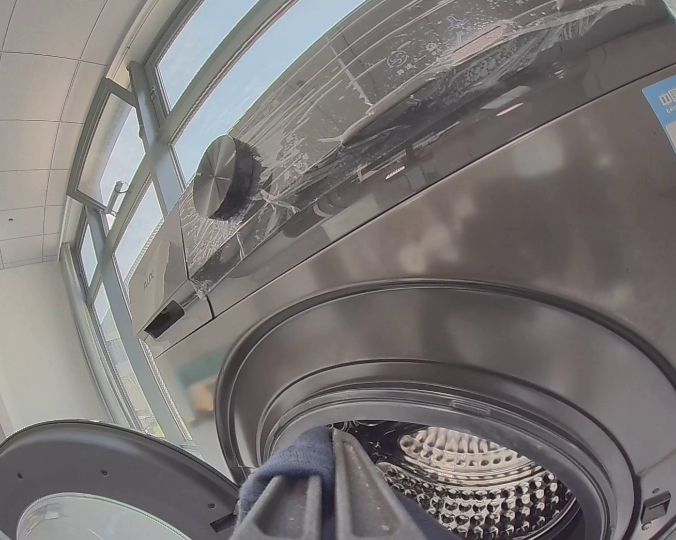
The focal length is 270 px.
The point at <158, 95> is farther from the camera than the point at <271, 168> by 128.4 cm.
The point at <509, 399> has a depth from the camera of 12.2 cm.
The camera's distance to the point at <278, 178> comes out to 15.2 cm.
The distance between the lens and the point at <184, 175> is 148.5 cm.
Along the camera's viewing axis, the point at <231, 92> is 123.4 cm out.
Measured from the camera, the point at <241, 232> is 17.3 cm away.
